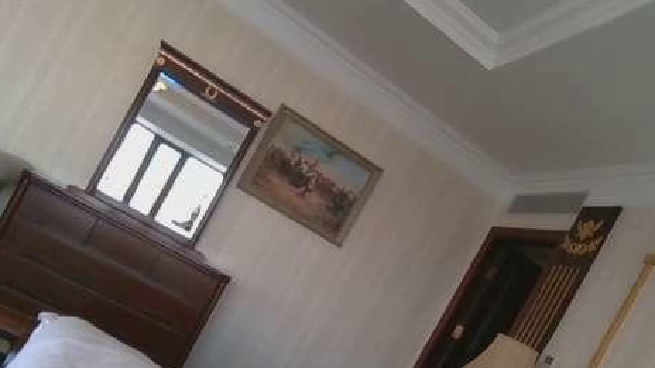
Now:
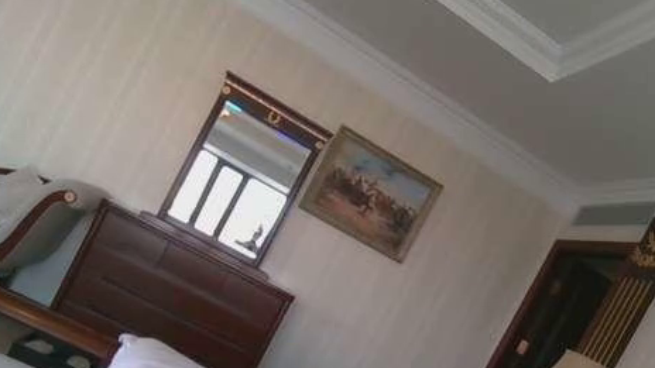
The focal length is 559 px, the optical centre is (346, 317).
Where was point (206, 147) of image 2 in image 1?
[139, 121]
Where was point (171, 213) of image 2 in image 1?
[101, 189]
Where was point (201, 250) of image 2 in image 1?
[133, 228]
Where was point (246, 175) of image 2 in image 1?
[183, 153]
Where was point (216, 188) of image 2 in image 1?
[152, 165]
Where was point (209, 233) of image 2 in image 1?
[144, 211]
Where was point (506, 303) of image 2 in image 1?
[442, 289]
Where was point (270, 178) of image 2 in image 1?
[208, 156]
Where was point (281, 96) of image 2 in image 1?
[219, 71]
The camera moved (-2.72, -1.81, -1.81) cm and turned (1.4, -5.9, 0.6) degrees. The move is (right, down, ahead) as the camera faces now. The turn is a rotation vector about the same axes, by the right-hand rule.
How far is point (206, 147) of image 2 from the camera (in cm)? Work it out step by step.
Match in image 1: (139, 121)
Lens distortion: small
With the camera's turn undone = (139, 121) rotated by (-1.4, 5.9, -0.6) degrees = (202, 144)
Shift in x = 202 - 206 = -4 px, too small to triangulate
Estimated depth ≈ 340.5 cm
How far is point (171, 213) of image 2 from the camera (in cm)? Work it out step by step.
Match in image 1: (101, 189)
Lens distortion: small
With the camera's turn undone = (101, 189) rotated by (-1.4, 5.9, -0.6) degrees = (167, 210)
Shift in x = 167 - 171 = -4 px, too small to triangulate
Estimated depth ≈ 342.4 cm
